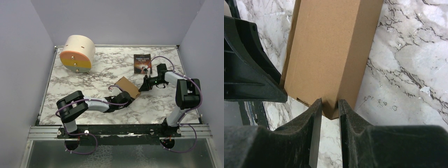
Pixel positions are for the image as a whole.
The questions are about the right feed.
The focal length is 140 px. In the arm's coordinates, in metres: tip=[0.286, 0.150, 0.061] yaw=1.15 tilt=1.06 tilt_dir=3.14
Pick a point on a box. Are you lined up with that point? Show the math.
Box: at (329, 48)
Going straight down, the gripper lands at: (330, 101)
Offset right in the image ≈ 0.002 m
Offset up in the image ≈ 0.057 m
Image right, in the arm's axes = (cos(yaw), sin(yaw)) = (cos(1.15), sin(1.15)) = (0.408, 0.913)
Image up, in the arm's axes = (-sin(yaw), cos(yaw)) = (-0.913, 0.408)
Move = offset right * image right + offset up * image up = 0.002 * (0.408, 0.913) + 0.057 * (-0.913, 0.408) = (-0.051, 0.025) m
Target = tip + move = (0.286, 0.150) + (-0.051, 0.025) = (0.235, 0.175) m
Length of the move = sqrt((-0.051)^2 + 0.025^2) = 0.057 m
Lined up (within 0.02 m)? 0.057 >= 0.02, so no
